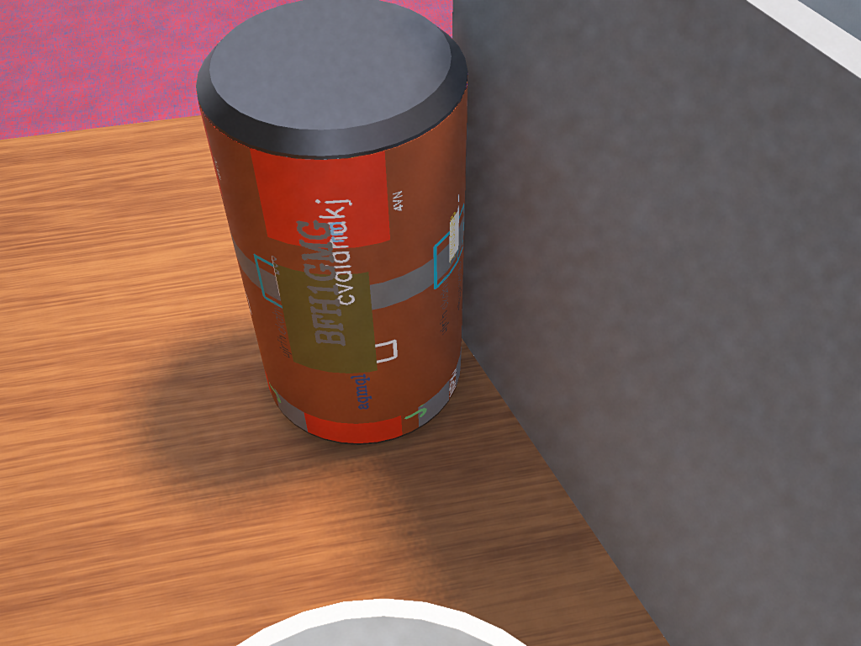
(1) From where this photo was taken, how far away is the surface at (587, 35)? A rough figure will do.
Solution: 17 centimeters
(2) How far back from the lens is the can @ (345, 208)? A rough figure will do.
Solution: 20 centimeters
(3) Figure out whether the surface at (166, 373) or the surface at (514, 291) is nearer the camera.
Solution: The surface at (514, 291)
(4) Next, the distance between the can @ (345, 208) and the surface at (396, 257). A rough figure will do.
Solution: 2 centimeters
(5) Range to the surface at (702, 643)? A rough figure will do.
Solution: 22 centimeters
